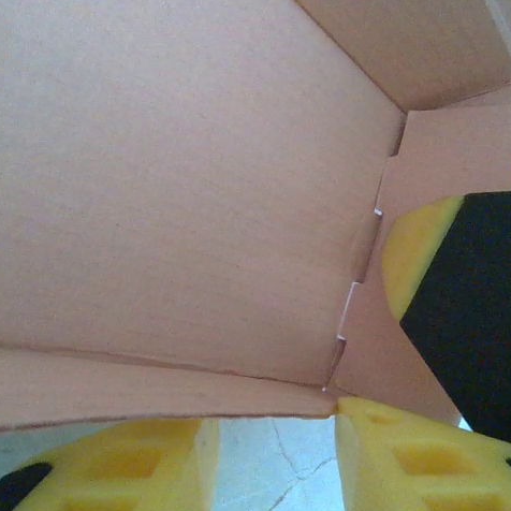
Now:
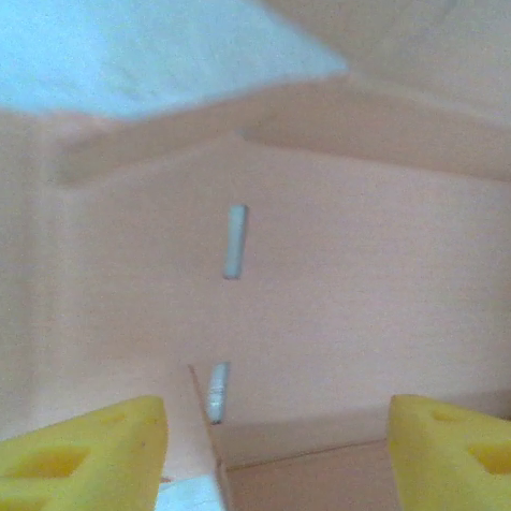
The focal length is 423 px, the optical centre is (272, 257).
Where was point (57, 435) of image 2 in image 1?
on the gripper
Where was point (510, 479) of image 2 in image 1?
on the gripper
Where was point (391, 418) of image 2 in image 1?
on the gripper
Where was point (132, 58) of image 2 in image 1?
out of view
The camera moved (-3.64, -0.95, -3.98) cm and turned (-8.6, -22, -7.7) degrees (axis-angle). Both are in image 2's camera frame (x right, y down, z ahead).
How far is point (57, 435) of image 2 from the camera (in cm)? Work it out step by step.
Match in image 1: it moves with the camera, so can't triangulate
Estimated depth ≈ 7.2 cm
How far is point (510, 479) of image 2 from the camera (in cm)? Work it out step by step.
Match in image 1: it moves with the camera, so can't triangulate
Estimated depth ≈ 5.8 cm
